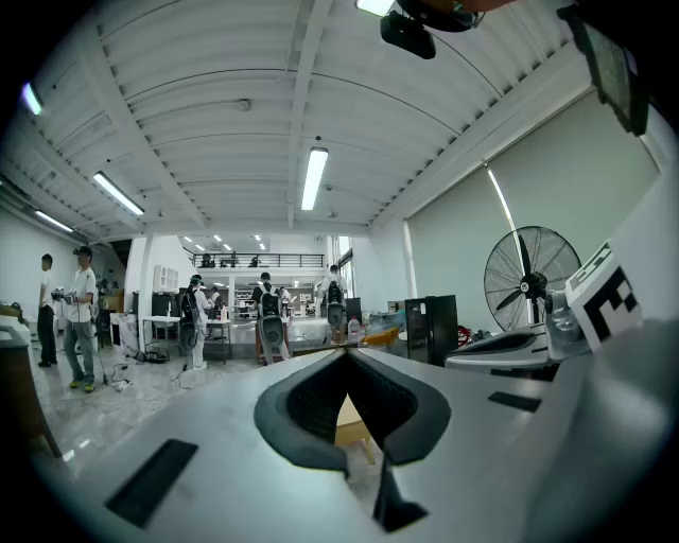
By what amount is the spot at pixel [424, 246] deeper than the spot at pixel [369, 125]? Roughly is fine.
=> Roughly 106 cm.
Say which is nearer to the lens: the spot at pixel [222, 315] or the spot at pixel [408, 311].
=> The spot at pixel [408, 311].
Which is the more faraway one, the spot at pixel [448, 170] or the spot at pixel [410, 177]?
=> The spot at pixel [410, 177].
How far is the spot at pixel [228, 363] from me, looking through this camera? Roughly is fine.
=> Roughly 211 cm.
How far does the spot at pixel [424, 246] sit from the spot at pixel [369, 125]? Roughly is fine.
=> Roughly 179 cm.
